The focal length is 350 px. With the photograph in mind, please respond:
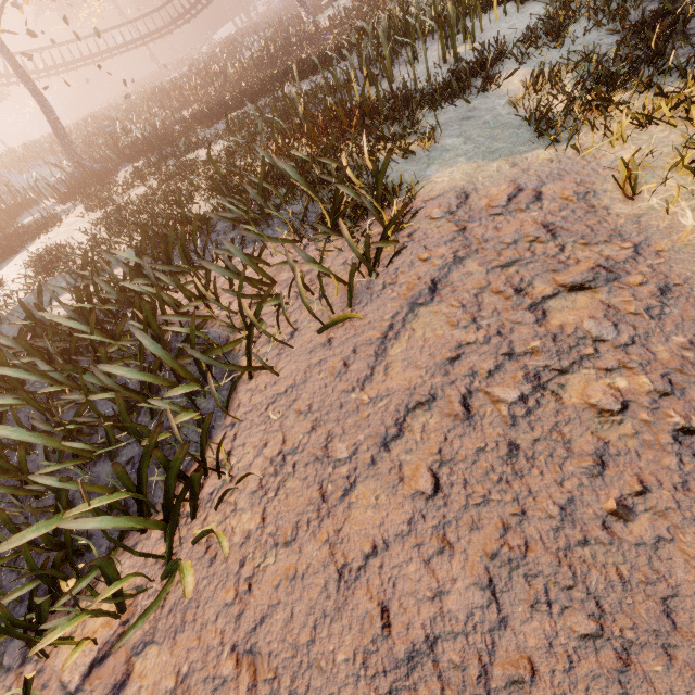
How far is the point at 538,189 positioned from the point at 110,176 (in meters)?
17.2

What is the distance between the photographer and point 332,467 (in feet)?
7.43

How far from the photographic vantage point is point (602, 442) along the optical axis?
1913 mm

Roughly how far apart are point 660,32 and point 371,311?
5.25 metres

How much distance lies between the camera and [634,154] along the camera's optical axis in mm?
3363

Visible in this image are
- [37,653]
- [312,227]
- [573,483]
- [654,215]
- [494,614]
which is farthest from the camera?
[312,227]

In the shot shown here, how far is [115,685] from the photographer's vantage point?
1.87 m

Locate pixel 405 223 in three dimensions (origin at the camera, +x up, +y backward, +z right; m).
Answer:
(1.39, -3.90, 0.65)

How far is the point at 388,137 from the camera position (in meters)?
5.86

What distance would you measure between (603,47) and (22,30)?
101179 mm

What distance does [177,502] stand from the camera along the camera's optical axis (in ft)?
7.39

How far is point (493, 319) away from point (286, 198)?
13.9 feet

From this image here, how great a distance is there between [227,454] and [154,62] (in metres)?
69.9

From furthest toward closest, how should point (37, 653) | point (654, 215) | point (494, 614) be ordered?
point (654, 215)
point (37, 653)
point (494, 614)

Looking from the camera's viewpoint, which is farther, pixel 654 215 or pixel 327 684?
pixel 654 215

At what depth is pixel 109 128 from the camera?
15.9m

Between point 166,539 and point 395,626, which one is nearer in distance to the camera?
point 395,626

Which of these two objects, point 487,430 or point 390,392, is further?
point 390,392

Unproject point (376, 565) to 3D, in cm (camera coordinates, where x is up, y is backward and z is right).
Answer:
(-113, -181, 15)

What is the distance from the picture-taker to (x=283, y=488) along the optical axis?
228 cm

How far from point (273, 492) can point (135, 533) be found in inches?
44.2

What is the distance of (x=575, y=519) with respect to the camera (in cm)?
170

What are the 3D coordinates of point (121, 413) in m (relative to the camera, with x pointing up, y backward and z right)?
(-0.53, -2.79, -1.82)
